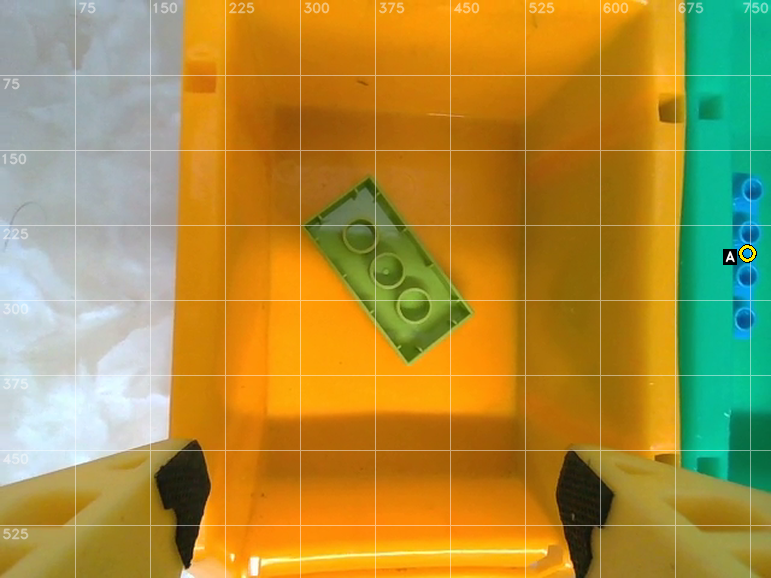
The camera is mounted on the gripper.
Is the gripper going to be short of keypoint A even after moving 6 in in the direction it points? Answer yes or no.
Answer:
no
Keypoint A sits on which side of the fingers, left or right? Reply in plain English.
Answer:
Right, that's it.
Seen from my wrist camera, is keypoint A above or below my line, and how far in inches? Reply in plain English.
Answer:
Target offset 0.3 in up.
